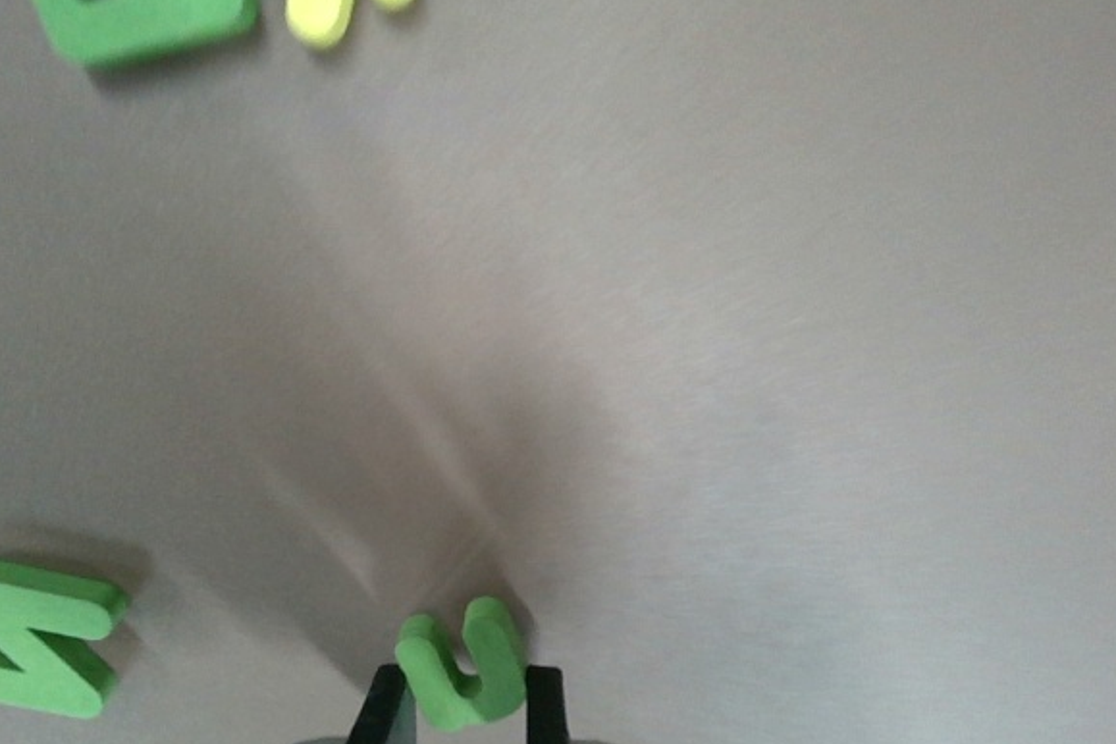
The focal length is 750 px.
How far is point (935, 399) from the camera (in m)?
0.150
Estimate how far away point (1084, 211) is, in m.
0.138
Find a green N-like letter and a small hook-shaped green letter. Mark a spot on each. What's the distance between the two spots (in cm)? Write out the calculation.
Green N-like letter: pixel (35, 619), depth ~ 14.7 cm
Small hook-shaped green letter: pixel (455, 698), depth ~ 15.1 cm
Gap in the image plane ~ 8.5 cm
Depth gap = 15.1 - 14.7 = 0.4 cm
Total distance = sqrt(gap in the image plane**2 + depth gap**2) = sqrt(8.5**2 + 0.4**2) = 8.5 cm
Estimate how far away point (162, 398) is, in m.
0.142
